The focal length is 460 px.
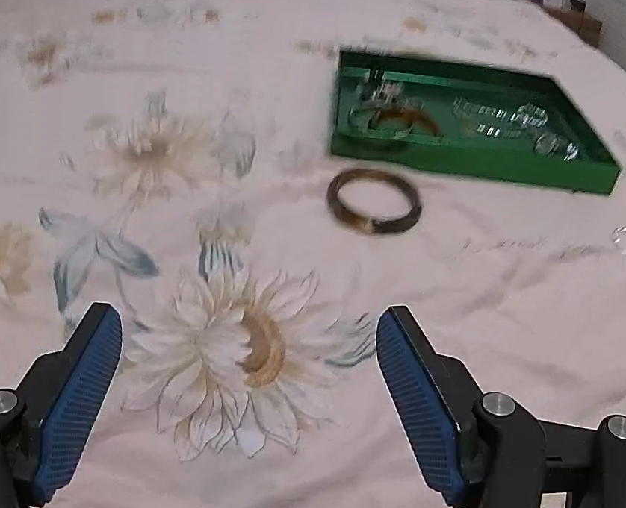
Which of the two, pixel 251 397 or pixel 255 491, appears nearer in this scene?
pixel 255 491

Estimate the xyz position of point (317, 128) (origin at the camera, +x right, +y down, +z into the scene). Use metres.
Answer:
(0.006, -0.121, 0.437)

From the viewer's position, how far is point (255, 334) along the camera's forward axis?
0.27 meters

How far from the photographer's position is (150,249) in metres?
0.30

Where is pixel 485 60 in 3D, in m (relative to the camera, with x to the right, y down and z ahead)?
(0.278, -0.289, 0.637)

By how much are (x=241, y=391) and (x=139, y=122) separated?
0.31 meters

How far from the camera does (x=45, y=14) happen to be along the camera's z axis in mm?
726

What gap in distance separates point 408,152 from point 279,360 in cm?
22.6

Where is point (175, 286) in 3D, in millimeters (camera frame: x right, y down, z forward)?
(-87, 22, 286)

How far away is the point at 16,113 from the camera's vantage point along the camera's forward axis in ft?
1.41

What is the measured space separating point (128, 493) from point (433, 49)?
67.7 cm

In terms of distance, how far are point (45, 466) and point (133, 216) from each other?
0.945ft

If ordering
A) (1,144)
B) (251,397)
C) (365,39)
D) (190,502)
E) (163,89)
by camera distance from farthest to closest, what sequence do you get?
1. (365,39)
2. (163,89)
3. (1,144)
4. (251,397)
5. (190,502)

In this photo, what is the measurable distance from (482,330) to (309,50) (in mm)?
462

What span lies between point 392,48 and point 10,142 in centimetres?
52.3

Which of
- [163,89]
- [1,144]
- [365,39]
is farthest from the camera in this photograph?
[365,39]

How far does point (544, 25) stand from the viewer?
33.72 inches

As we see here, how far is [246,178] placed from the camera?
0.37 m

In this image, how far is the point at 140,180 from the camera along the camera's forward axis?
1.173 feet

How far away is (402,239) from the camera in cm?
33.9

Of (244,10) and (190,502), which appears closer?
(190,502)

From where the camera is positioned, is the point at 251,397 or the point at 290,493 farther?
the point at 251,397

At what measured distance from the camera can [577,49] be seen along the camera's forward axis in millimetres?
762
